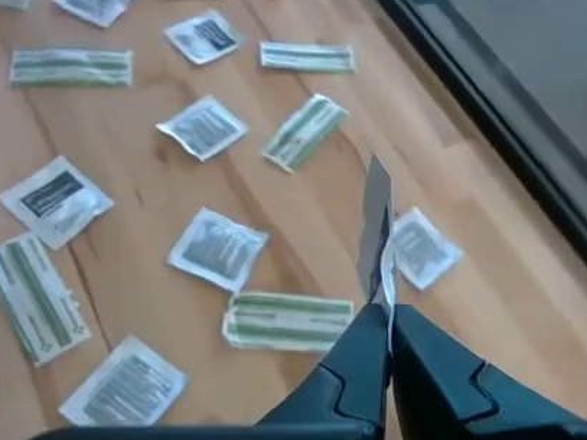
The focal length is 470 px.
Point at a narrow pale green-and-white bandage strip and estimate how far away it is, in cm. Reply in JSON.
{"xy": [305, 130], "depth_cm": 40.6}
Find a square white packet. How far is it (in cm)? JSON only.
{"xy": [55, 201], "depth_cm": 33.0}
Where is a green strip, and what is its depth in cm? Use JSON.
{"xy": [16, 253], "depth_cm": 30.8}
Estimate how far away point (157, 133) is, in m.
0.37
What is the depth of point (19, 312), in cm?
29.2
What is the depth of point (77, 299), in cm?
30.4
